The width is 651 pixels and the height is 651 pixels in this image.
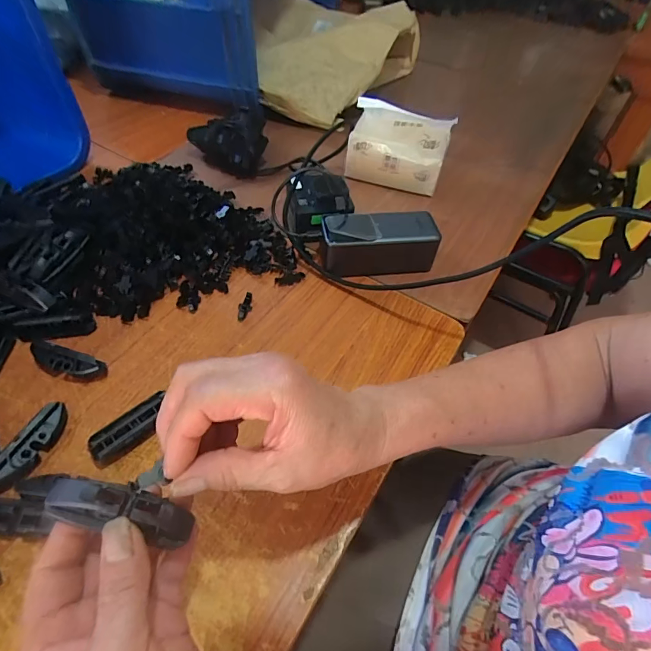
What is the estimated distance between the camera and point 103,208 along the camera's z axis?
1.522ft

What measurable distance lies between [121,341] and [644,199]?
107.7 centimetres

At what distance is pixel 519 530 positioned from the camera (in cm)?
30.2

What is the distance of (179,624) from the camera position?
22.7 centimetres

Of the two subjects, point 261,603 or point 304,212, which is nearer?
point 261,603

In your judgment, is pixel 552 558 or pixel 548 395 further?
pixel 548 395

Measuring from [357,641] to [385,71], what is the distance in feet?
3.119

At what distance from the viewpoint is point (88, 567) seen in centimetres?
22.5

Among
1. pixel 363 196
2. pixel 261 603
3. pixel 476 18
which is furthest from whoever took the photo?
pixel 476 18

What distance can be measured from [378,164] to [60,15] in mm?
703

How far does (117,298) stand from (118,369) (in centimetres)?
8.3

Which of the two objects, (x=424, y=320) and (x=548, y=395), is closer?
(x=548, y=395)

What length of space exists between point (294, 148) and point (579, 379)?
547 mm

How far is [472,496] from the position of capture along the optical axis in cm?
39.8

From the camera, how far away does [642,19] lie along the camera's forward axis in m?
1.243

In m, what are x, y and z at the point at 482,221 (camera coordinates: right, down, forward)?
(0.215, -0.142, 0.549)

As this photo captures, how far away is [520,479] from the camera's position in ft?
1.348

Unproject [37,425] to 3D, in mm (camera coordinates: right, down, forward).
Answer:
(-229, 80, 319)

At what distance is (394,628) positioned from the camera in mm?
356

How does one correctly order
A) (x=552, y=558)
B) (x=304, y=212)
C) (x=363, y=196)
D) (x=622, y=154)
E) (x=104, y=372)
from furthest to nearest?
(x=622, y=154) > (x=363, y=196) > (x=304, y=212) > (x=104, y=372) > (x=552, y=558)

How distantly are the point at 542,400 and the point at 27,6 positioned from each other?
664 mm

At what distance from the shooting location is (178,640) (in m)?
0.220

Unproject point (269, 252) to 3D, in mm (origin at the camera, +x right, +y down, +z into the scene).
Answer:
(-66, -87, 481)
